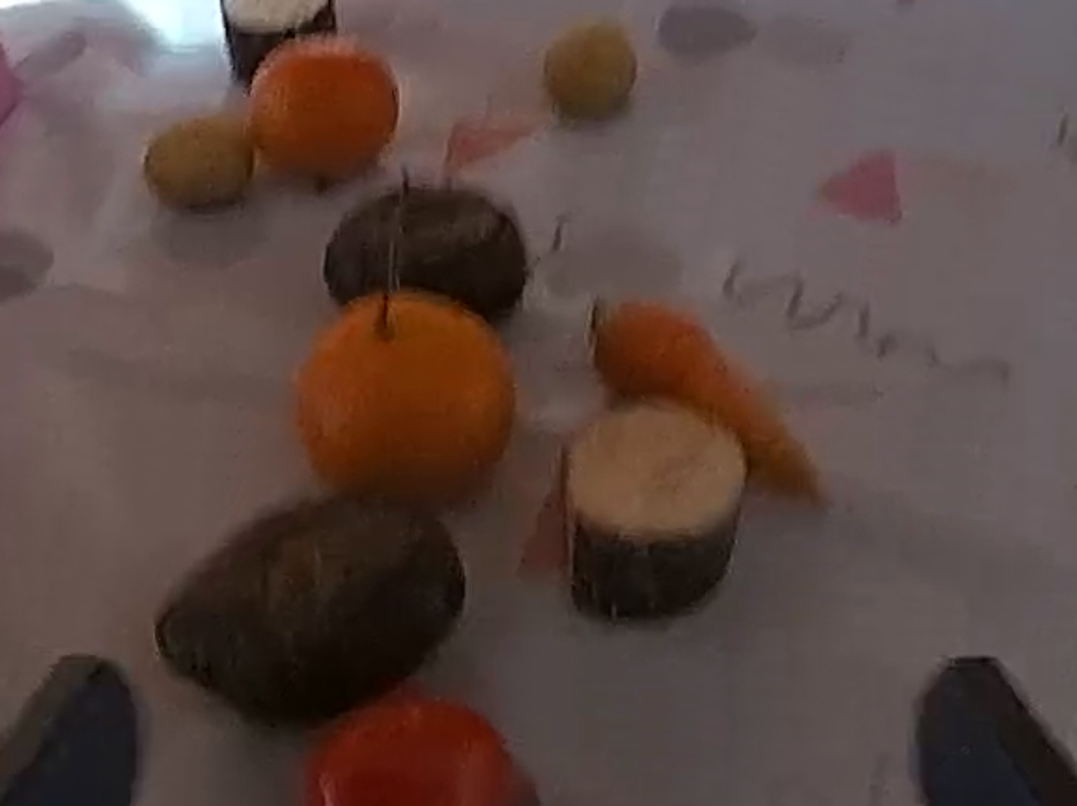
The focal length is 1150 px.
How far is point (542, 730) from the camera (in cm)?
18.0
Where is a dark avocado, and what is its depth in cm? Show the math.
Location: (312, 597)
Edge pixels: (193, 682), (448, 529)
Span in the image = sqrt((448 - 193)**2 + (682 - 529)**2) = 297 px
Physical span ~ 4.7 cm
Depth = focal length * physical span / span in the image = 1150 * 4.7 / 297 = 18.2 cm
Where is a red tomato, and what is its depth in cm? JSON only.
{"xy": [415, 784], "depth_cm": 15.3}
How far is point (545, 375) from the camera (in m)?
0.241
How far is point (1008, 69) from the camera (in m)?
0.316
